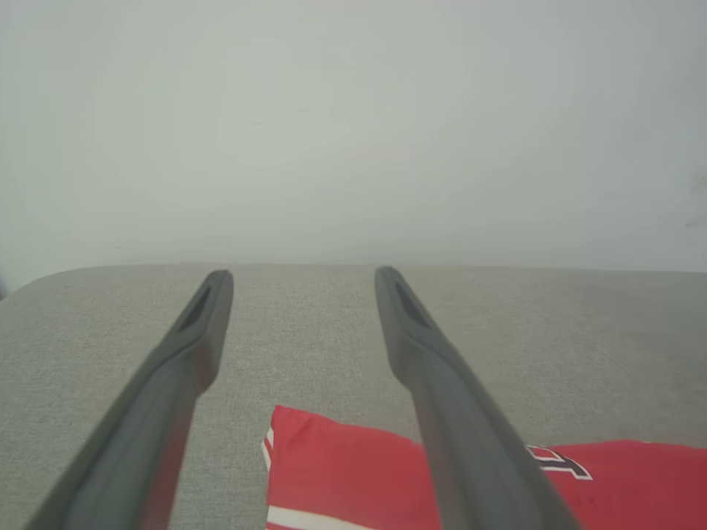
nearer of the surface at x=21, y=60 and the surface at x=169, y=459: surface at x=169, y=459
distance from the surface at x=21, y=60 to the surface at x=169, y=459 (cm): 71.7
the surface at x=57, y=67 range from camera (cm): 48.7
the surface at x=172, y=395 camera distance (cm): 6.3
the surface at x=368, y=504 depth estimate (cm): 21.8
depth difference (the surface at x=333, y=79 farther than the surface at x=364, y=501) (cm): 32.9
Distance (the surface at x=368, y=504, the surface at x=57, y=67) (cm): 69.3
